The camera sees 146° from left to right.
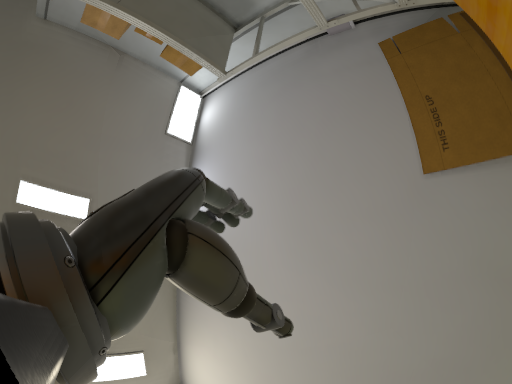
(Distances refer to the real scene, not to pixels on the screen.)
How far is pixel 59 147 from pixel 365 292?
196.3cm

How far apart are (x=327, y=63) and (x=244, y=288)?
4.492 feet

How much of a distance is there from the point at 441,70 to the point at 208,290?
1180 millimetres

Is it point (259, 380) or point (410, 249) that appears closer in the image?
point (410, 249)

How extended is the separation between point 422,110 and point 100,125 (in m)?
2.00

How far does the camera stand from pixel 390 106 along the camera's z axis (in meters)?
0.76

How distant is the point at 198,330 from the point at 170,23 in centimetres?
201.4

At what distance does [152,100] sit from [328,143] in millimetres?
1519

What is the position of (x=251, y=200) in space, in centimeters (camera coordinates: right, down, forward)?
(-2.7, 5.1, 119.9)

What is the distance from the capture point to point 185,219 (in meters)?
0.09

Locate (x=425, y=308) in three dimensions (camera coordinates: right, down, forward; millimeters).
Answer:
(664, 457, 495)

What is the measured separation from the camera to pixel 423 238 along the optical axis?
22.97 inches

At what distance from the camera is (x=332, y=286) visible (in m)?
0.78

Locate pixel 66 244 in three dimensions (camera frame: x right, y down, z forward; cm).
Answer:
(-5.8, 1.6, 4.0)

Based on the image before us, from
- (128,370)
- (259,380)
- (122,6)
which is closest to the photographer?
(122,6)

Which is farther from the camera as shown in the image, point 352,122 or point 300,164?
point 300,164

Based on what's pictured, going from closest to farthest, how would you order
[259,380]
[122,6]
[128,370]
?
[122,6], [259,380], [128,370]

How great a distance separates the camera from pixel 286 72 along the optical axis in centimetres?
126.2

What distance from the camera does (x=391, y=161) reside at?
73.3 centimetres

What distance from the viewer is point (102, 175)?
1164 millimetres

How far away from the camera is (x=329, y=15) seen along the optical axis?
3.146 feet

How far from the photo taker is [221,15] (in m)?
1.01

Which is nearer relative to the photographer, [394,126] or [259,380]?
[394,126]
